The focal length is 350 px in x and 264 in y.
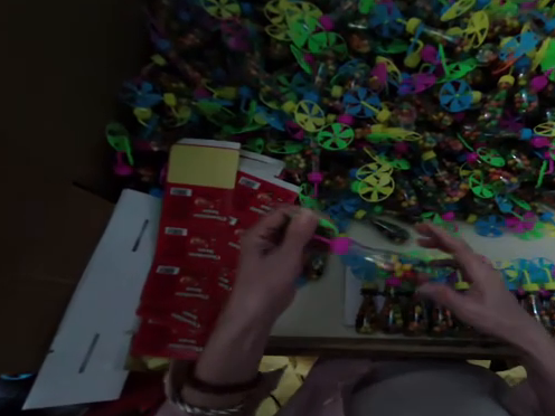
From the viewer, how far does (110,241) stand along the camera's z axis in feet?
1.578

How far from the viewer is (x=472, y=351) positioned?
359mm

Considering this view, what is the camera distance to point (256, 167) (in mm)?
471

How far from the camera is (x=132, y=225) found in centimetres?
49.5

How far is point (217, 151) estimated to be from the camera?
474 mm

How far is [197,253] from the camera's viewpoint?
0.473 metres

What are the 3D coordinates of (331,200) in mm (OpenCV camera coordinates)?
(72, -13, 472)

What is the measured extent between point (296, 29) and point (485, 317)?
457mm

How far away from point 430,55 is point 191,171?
0.332m

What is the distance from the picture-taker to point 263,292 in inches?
10.91

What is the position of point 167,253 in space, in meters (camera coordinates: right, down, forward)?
(-0.128, 0.078, 0.488)

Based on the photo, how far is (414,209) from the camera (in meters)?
0.424

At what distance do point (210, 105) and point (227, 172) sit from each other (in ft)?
0.346

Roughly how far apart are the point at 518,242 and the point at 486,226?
5.5cm

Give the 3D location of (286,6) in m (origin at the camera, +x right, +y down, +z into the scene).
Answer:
(0.019, -0.306, 0.470)

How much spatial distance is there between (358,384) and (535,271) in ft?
0.913

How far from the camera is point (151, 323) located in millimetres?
465
